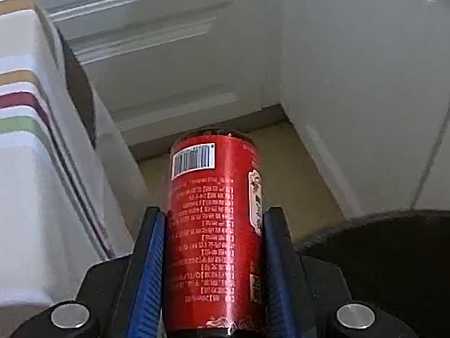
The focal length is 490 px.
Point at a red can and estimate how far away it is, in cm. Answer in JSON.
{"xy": [215, 186], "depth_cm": 11.2}
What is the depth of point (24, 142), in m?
0.23
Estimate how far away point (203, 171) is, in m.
0.11
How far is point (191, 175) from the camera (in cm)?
11.5
